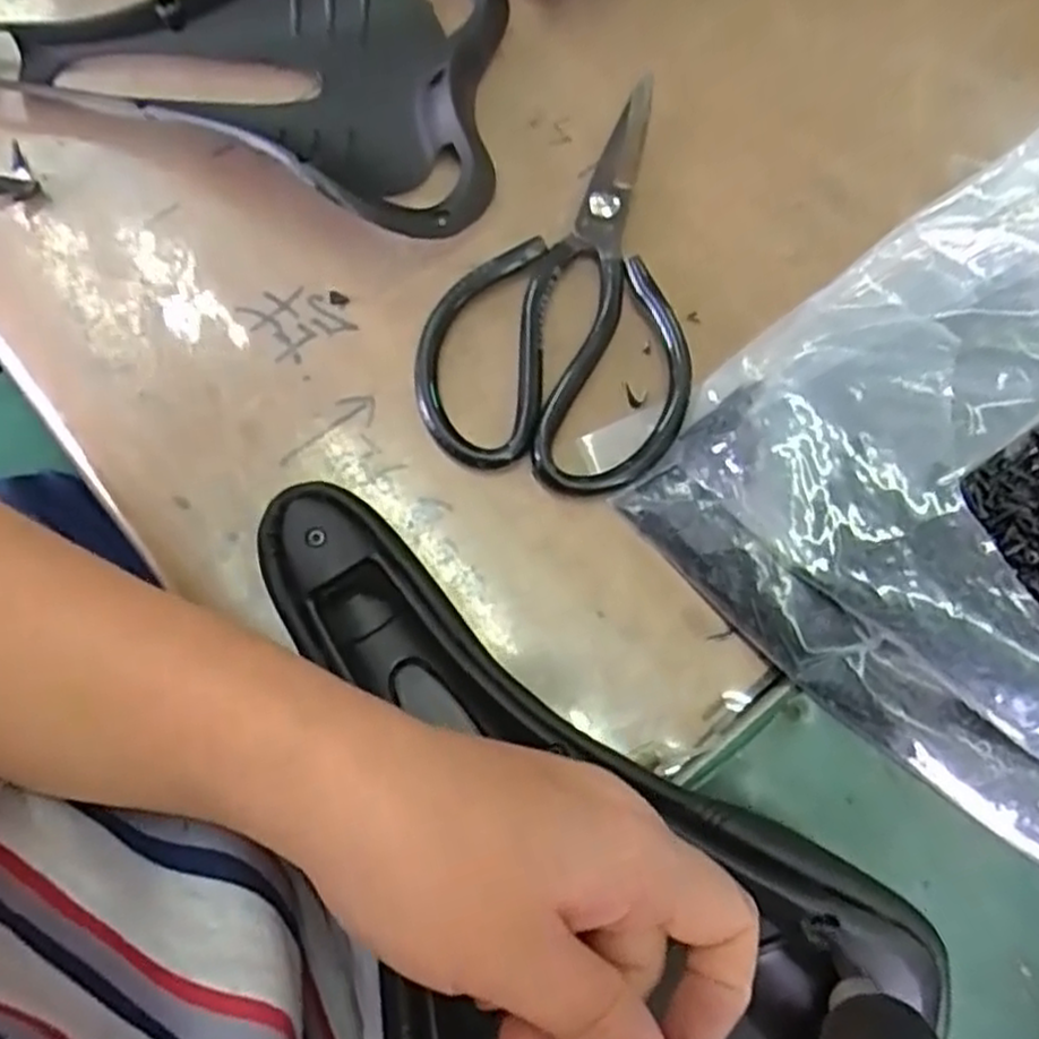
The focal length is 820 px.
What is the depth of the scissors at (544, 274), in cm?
32.9
